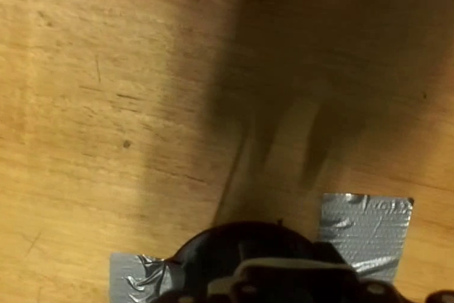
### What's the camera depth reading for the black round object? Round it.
~24 cm

